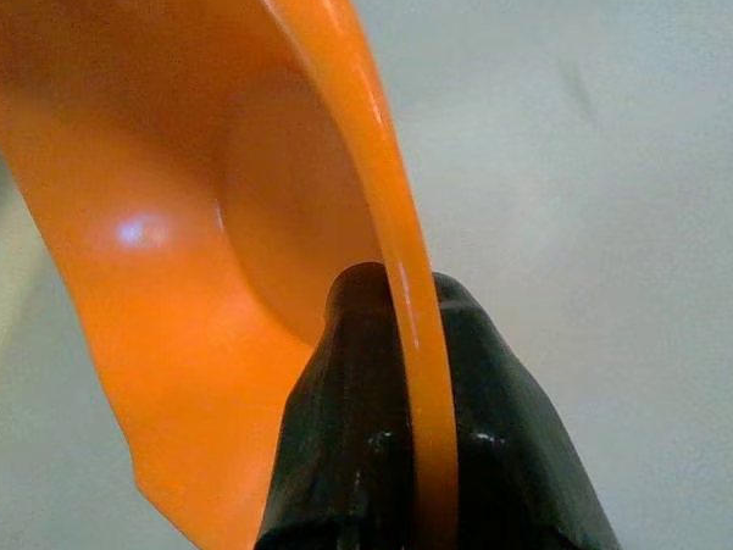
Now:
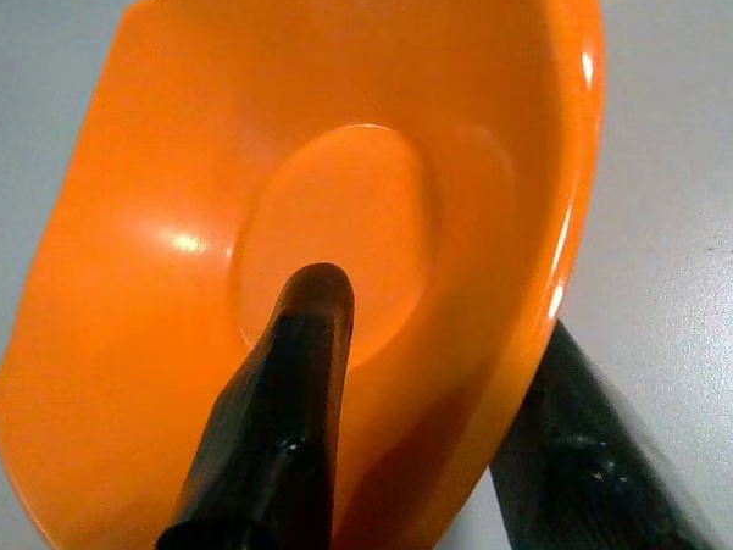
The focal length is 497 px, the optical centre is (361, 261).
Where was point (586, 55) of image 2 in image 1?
moved
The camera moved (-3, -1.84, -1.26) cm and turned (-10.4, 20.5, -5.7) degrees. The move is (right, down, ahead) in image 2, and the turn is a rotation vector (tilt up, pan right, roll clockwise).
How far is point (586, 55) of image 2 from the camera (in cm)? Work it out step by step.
Same point in image 1: it moved, so can't triangulate
Depth by eye ~ 6.1 cm
